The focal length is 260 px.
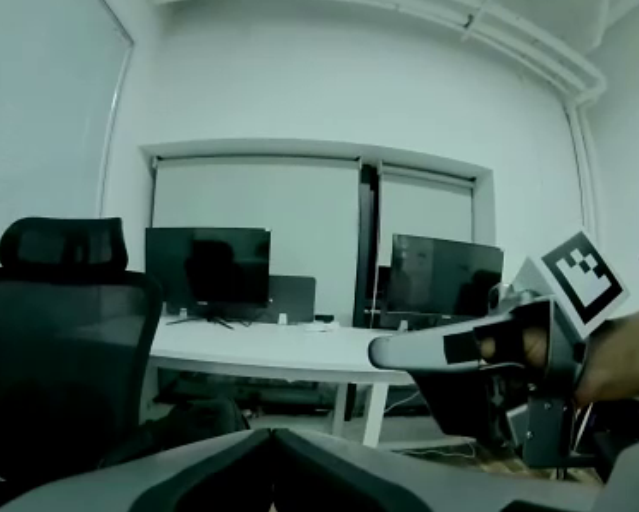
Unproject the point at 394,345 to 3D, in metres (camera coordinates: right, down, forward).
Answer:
(0.056, 0.062, 0.180)

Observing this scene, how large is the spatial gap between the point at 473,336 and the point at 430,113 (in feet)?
6.35

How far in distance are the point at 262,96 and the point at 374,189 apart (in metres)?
0.92

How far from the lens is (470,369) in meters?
0.15

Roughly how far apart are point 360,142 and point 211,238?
1043 millimetres

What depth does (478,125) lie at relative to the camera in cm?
173.6

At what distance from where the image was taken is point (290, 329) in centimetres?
122.3

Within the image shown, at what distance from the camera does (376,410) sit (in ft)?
2.61

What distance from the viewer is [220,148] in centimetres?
153.6

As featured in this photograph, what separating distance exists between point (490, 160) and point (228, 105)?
1759mm

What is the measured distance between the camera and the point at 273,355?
78.7 cm

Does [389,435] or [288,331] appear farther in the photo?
[389,435]

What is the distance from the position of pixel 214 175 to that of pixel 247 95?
550 mm

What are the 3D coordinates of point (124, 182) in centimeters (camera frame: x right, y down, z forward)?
(-108.2, -47.0, 123.4)

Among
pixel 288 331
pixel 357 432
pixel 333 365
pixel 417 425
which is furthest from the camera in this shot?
pixel 417 425

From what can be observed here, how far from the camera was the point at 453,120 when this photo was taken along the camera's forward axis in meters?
1.70

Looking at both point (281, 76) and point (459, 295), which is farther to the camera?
point (281, 76)

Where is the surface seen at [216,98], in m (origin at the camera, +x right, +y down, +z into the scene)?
(-0.599, -1.020, 1.478)

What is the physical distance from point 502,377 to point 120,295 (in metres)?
0.74

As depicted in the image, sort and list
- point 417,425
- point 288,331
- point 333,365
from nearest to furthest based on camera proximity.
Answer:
1. point 333,365
2. point 288,331
3. point 417,425

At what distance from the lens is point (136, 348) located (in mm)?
504

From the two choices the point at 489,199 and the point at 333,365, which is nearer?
the point at 333,365

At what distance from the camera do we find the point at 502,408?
164mm
